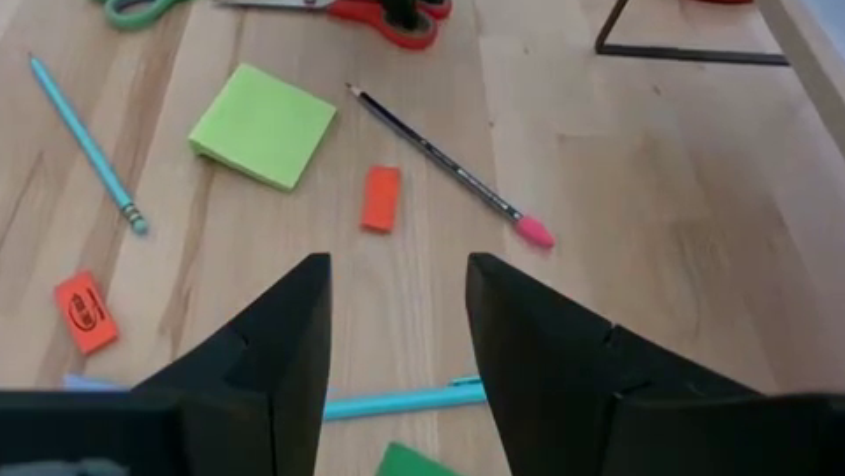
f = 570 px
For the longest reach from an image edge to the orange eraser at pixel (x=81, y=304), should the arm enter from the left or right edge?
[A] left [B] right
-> B
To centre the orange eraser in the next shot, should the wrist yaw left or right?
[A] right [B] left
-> B
